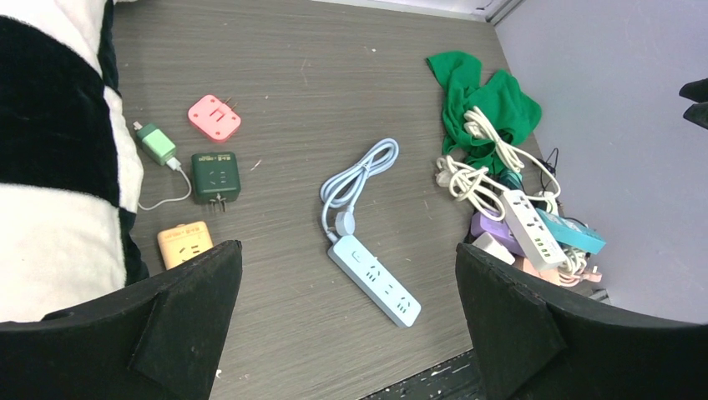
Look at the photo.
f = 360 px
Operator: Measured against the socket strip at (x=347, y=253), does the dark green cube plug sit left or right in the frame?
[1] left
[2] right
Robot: 1
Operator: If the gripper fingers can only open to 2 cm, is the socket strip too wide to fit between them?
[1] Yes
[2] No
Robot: 1
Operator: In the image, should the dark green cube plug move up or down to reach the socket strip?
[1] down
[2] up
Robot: 1
